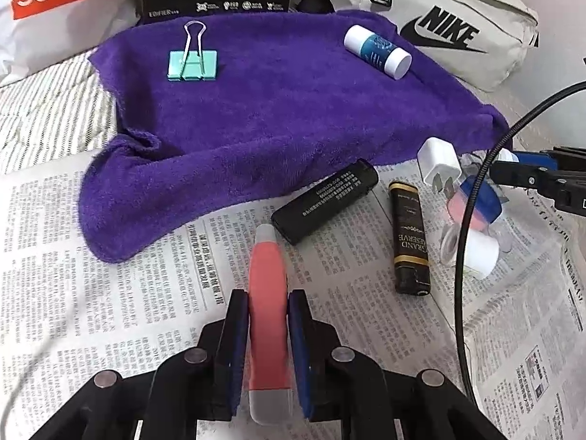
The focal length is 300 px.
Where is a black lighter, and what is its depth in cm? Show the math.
Pixel: (324, 201)
Edge pixels: (315, 185), (336, 215)
Size in pixels = √((336 − 315)² + (215 − 185)²) = 37 px
Actual size ≈ 2.2 cm
Distance from the camera = focal length × actual size / size in pixels = 300 × 2.2 / 37 = 17.8 cm
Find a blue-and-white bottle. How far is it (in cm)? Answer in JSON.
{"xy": [376, 51], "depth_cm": 26.6}
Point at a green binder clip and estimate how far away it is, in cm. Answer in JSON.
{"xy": [192, 63], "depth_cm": 22.2}
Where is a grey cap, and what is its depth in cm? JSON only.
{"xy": [265, 234], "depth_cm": 13.7}
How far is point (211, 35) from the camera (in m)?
0.25
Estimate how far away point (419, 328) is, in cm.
13.9
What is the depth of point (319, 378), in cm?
7.0
